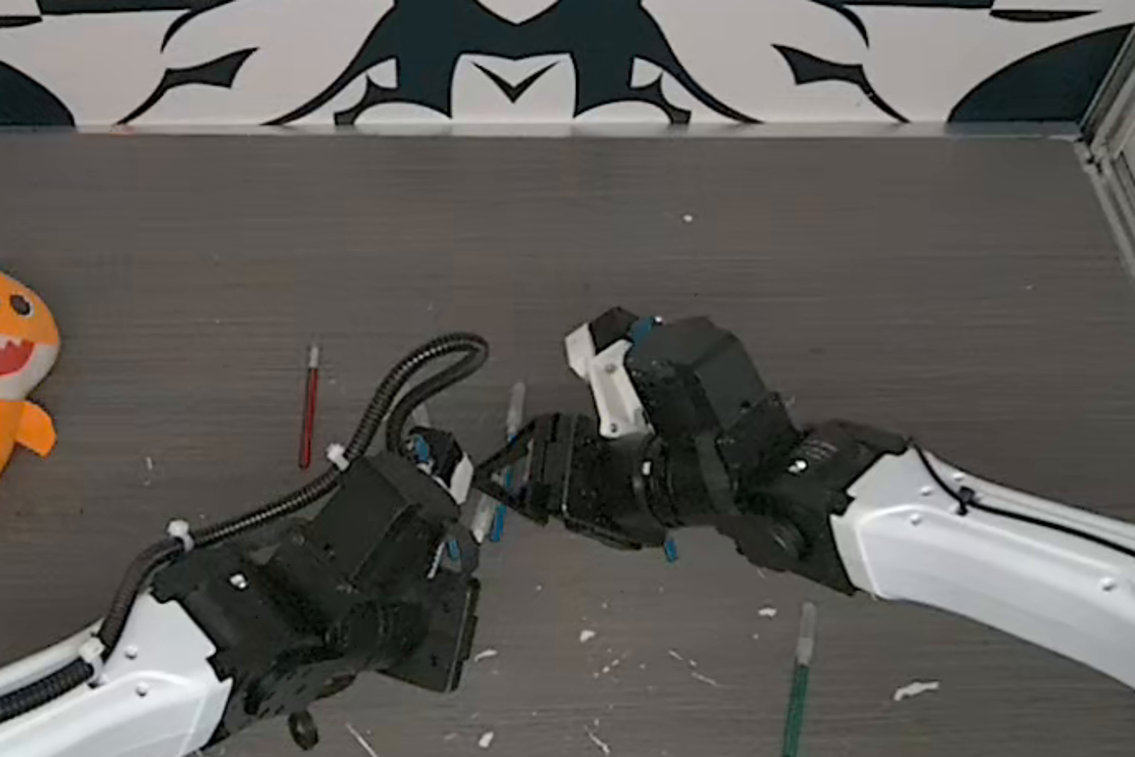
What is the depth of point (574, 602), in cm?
92.7
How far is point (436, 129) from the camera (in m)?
1.27
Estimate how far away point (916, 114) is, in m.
1.27
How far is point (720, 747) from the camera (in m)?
0.86
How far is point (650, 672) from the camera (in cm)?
89.9
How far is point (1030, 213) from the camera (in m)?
1.20
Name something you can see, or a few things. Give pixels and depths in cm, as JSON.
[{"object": "red knife", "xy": [306, 432], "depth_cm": 101.2}, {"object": "black corrugated cable", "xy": [89, 660], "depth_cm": 52.0}, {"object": "green knife", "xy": [800, 672], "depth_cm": 89.4}]
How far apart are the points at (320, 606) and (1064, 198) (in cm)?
91.9
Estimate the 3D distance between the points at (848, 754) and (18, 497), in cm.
64.7
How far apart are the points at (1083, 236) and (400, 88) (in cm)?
67.2
